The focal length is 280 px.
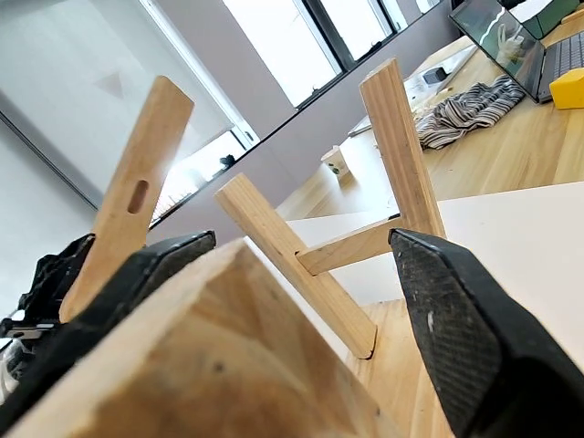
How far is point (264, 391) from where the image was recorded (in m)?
0.06

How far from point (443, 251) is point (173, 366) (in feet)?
0.21

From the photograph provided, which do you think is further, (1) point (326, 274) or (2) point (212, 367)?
(1) point (326, 274)

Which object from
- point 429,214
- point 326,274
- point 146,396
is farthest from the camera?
point 326,274

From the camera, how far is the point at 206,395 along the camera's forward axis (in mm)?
52

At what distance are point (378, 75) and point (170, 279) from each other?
0.480 feet

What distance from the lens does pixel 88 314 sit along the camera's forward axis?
2.33 inches

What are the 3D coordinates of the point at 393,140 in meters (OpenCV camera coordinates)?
(0.055, -0.050, 0.161)

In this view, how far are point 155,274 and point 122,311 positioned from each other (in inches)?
0.41

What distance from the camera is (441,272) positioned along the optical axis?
68 millimetres

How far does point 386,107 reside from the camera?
155 millimetres

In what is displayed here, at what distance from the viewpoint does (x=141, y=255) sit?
0.231 ft

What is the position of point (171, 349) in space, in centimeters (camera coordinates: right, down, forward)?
(-2.4, 2.3, 5.1)

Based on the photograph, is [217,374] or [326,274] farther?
[326,274]

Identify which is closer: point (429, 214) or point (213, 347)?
point (213, 347)

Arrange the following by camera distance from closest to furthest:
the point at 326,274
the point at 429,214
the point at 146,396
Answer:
the point at 146,396 < the point at 429,214 < the point at 326,274

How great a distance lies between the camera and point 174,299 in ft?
0.20

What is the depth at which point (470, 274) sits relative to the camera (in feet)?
0.21

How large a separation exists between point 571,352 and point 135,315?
285 mm

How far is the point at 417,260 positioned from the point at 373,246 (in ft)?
0.48

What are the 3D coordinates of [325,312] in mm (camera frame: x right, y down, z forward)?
(26, 85, 276)

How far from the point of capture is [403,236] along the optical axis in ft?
0.30

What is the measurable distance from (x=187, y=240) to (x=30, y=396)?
0.04 m
